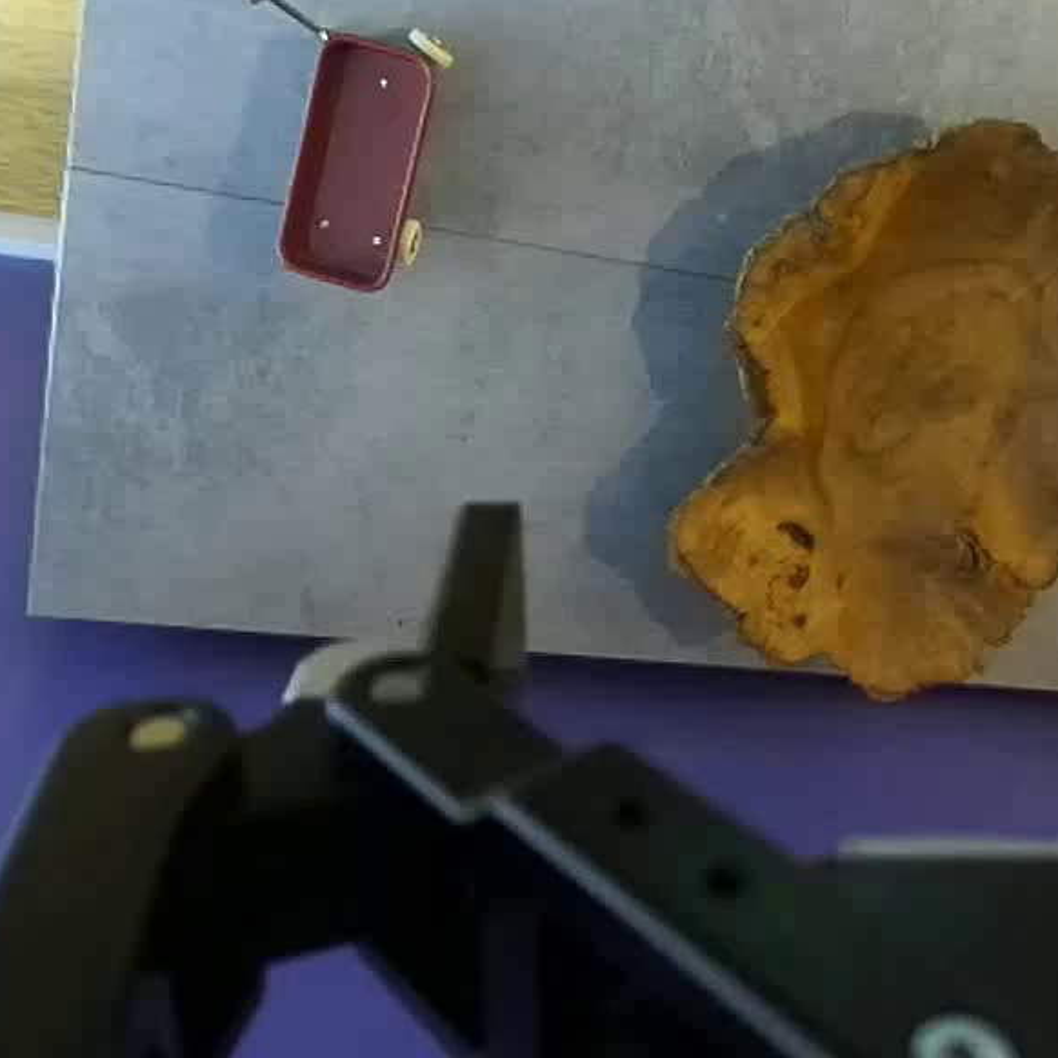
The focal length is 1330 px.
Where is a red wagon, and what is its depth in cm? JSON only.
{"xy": [355, 166], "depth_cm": 56.6}
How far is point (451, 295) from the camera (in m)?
0.626
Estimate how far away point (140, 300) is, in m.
0.595
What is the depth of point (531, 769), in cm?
10.0
